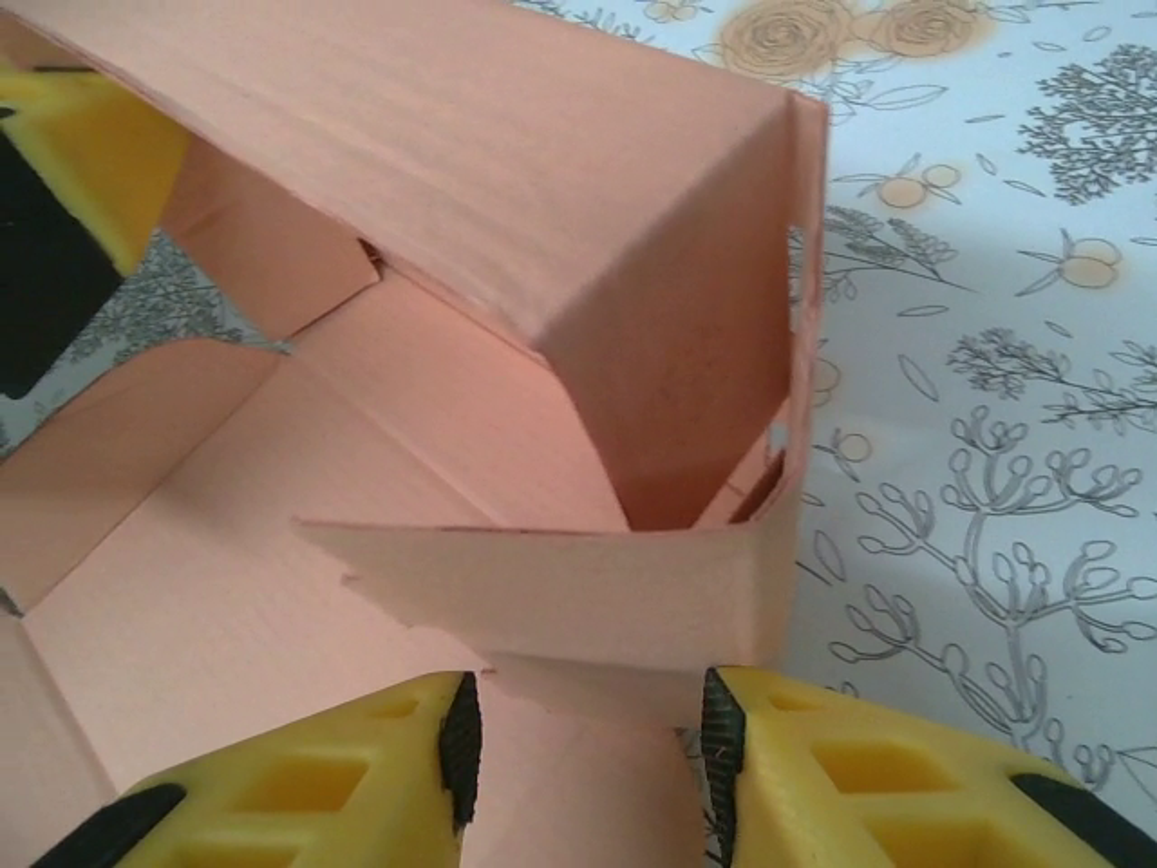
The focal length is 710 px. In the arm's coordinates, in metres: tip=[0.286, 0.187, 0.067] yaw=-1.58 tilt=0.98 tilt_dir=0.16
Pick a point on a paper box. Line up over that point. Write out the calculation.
Paper box: pixel (525, 398)
Where the gripper would land: (655, 745)
Offset right in the picture ≈ -0.029 m
Offset up in the picture ≈ 0.084 m
Picture right, in the arm's axes = (cos(yaw), sin(yaw)) = (cos(-1.58), sin(-1.58)) = (-0.009, -1.000)
Picture up, in the arm's axes = (-sin(yaw), cos(yaw)) = (1.000, -0.009)
Move = offset right * picture right + offset up * picture up = -0.029 * (-0.009, -1.000) + 0.084 * (1.000, -0.009) = (0.084, 0.028) m
New position = tip + move = (0.286, 0.187) + (0.084, 0.028) = (0.370, 0.215) m
Length of the move = sqrt(0.084^2 + 0.028^2) = 0.089 m
Already lined up (within 0.02 m)? 0.089 >= 0.02, so no
